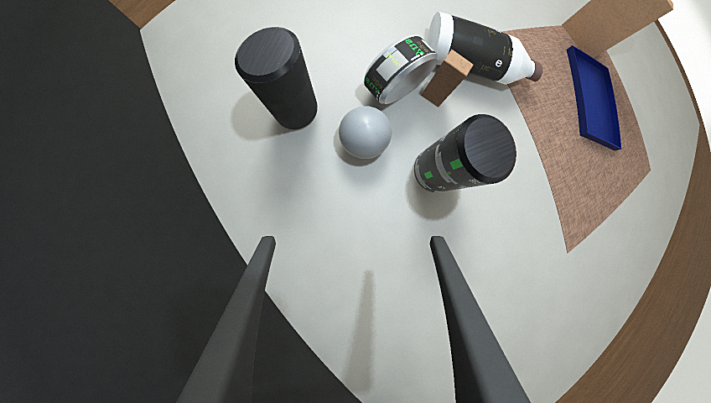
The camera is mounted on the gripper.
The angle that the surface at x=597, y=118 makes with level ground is 0 deg.
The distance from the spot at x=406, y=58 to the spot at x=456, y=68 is 5 cm.
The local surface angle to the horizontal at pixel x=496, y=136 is 0 deg.
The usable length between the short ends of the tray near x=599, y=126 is 17 cm.
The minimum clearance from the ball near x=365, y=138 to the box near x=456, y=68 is 7 cm.
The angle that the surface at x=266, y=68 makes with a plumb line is 90 deg.
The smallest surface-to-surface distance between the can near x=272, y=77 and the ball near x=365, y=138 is 3 cm.
